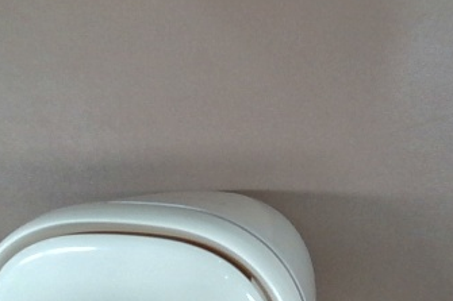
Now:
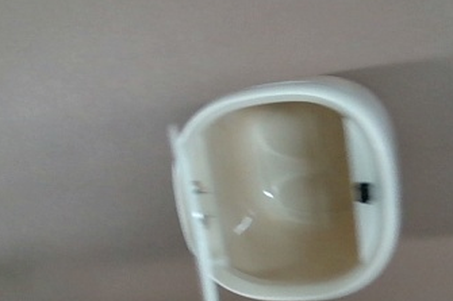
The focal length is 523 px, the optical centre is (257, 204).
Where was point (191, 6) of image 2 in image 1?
[77, 70]
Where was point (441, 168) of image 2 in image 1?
out of view
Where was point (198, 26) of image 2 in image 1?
[81, 97]
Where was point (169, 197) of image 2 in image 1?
out of view
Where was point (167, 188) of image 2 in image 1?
out of view
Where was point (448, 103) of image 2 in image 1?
[386, 255]
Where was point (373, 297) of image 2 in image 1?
out of view
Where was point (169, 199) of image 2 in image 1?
out of view
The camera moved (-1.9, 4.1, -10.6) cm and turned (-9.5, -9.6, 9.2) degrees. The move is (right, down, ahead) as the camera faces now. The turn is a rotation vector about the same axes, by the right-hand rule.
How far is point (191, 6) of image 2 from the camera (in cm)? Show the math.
In image 1: (77, 70)
Lens distortion: small
Corrected for the turn = (77, 70) rotated by (9.5, 9.6, -9.2) degrees = (138, 6)
Shift in x = 138 - 191 = -53 px
Pixels from centre = 138 - 257 = -119 px
Depth = (focal length · move right - pixels from centre · move ahead) / shift = (523 · (-1.9) - (-119) · (-10.6)) / (-53) = (-993.7 - 1261.4) / (-53) = -2255.1 / (-53) = 42.5 cm
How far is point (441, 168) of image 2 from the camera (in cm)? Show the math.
In image 1: out of view, so can't triangulate
Depth ≈ 40.8 cm
